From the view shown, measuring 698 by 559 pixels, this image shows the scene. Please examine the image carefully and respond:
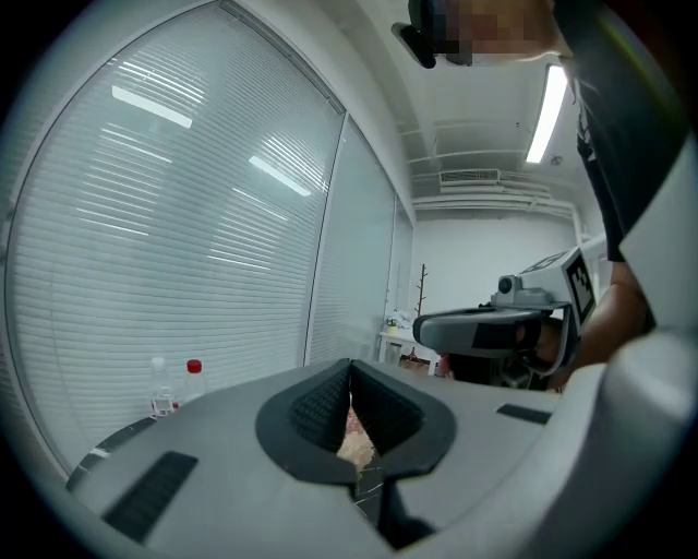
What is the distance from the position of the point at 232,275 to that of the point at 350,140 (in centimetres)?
114.6

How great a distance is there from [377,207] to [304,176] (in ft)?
2.755

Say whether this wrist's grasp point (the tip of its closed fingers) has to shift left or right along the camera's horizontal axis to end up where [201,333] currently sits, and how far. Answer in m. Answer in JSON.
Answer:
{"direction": "left", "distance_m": 0.466}

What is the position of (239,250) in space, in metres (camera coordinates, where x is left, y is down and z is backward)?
(0.373, -0.095, -0.493)

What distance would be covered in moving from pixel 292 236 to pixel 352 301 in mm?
614

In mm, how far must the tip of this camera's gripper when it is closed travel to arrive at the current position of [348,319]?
996

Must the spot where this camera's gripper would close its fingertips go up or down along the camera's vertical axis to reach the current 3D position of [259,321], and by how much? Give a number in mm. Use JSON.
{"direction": "down", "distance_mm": 110}

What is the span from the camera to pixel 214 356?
423mm

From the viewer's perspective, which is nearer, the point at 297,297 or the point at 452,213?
the point at 297,297

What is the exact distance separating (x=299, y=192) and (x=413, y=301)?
7.960 feet

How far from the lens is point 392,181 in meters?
1.627

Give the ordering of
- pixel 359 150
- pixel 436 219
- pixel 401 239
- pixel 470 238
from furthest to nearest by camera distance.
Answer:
1. pixel 436 219
2. pixel 470 238
3. pixel 401 239
4. pixel 359 150

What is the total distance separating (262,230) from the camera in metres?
0.557

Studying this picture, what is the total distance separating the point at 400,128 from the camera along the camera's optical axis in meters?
1.837

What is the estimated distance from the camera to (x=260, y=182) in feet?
1.704

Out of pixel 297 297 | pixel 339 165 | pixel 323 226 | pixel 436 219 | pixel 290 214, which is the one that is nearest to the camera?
pixel 290 214

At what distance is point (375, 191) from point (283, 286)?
1159 mm

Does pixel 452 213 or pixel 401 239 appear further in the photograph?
pixel 452 213

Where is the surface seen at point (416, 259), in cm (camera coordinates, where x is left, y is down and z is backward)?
(-112.3, -32.9, -266.0)

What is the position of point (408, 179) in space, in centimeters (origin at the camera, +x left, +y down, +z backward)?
(-91.4, -154.4, -225.6)

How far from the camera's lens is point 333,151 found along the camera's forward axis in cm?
81.8

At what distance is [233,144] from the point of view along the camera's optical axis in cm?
40.2

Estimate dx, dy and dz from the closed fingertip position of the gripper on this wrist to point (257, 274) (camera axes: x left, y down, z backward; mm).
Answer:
(344, -69, -448)

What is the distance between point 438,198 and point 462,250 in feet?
3.067

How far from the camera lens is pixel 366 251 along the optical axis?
124.6 cm

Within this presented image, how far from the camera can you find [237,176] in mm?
443

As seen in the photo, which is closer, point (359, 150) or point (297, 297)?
point (297, 297)
